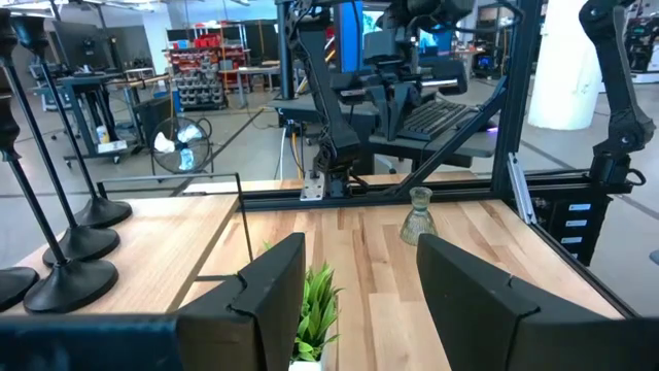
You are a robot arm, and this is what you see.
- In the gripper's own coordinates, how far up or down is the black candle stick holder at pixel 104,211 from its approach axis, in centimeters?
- Down 11.2 cm.
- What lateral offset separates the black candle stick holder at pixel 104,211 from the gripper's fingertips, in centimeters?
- Left 29.4 cm.
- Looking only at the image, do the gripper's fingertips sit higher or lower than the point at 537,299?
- Higher.
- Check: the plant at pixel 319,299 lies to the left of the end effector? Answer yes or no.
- Yes.
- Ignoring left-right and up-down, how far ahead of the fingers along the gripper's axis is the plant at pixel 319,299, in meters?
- 0.177 m.
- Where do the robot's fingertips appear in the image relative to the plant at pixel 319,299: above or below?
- Above.
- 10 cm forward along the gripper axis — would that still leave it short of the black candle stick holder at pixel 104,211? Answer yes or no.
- Yes.
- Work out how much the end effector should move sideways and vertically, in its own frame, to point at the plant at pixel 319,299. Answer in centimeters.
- Left 2.3 cm / down 16.1 cm.
